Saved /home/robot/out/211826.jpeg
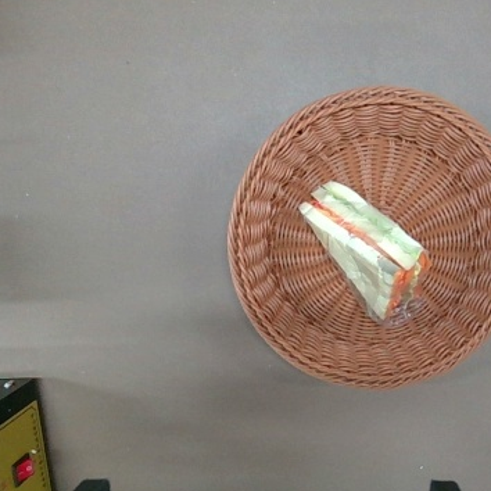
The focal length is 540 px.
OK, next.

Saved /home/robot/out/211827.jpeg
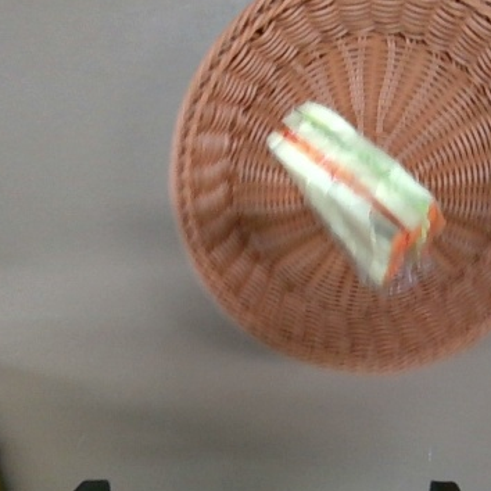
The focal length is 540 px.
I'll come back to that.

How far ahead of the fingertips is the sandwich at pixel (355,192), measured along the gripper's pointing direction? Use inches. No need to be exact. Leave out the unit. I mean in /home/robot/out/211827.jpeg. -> 8
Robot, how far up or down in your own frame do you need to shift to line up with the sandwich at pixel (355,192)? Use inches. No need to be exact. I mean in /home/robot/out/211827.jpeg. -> 4 up
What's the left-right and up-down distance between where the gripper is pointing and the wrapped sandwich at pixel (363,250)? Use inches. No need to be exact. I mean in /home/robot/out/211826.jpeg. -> 2 to the right, then 2 up
